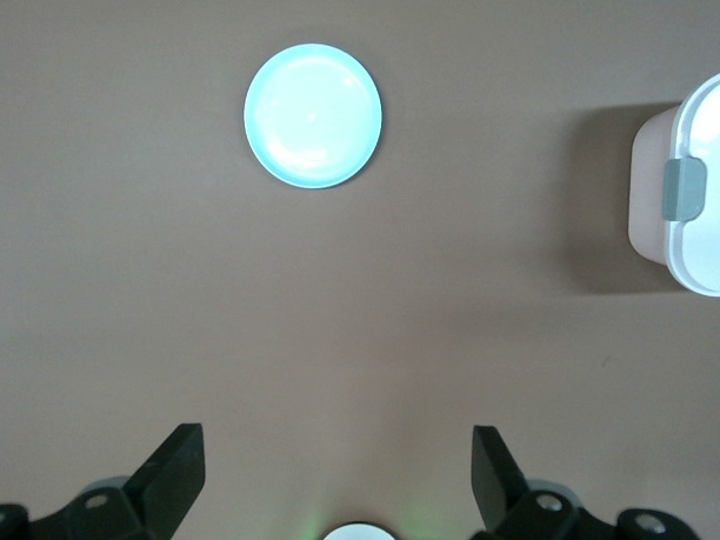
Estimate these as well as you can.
Let me know the depth of the white box at <697, 192>. Report lengths in metres. -> about 0.470 meters
Let me know the depth of the empty light blue plate at <314, 115>. Report lengths in metres. -> about 0.624 meters
Let me know the depth of the point at <315, 335>. Report lengths in metres. -> about 0.684 meters
Let me know the depth of the point at <370, 432>. Report lengths in metres. -> about 0.706 meters
Let me know the depth of the point at <586, 172>. Report lengths in metres. -> about 0.623 meters
Let me know the depth of the point at <248, 90>. Report lengths in metres. -> about 0.630 meters
